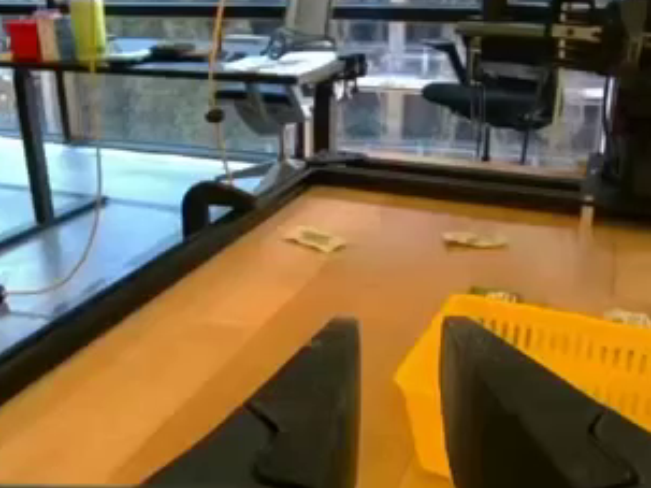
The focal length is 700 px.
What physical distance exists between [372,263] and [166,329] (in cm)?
20.0

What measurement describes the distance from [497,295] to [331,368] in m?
0.488

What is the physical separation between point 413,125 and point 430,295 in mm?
2785

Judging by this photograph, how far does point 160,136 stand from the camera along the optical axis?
3554 mm

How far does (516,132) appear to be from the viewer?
293.7cm

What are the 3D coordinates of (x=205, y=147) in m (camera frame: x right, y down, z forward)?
(-0.609, -0.489, 3.503)

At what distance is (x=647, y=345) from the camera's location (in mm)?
388

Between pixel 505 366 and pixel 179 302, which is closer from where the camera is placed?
pixel 505 366

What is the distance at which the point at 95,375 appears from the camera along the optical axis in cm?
44.6

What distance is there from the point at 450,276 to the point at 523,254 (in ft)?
0.282

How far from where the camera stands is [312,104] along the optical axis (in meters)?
2.574

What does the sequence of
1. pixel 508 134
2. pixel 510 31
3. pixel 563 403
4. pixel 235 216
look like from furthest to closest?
pixel 508 134 > pixel 510 31 > pixel 235 216 > pixel 563 403

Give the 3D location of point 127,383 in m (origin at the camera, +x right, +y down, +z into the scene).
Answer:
(-0.124, 0.087, 0.435)

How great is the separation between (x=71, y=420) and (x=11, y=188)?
345.5 cm

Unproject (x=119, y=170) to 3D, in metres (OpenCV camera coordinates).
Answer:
(-1.082, -0.383, 3.627)

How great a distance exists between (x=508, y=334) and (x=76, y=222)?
292.0 centimetres

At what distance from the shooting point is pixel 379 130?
10.891 feet

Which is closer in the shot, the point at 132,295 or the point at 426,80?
the point at 132,295

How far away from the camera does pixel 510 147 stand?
3.001 metres

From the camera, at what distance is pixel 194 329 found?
0.502 meters

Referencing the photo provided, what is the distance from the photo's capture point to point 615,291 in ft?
1.841

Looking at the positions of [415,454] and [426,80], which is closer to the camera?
[415,454]

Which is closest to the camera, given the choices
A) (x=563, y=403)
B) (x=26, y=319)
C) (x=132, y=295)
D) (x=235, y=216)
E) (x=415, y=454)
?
(x=563, y=403)
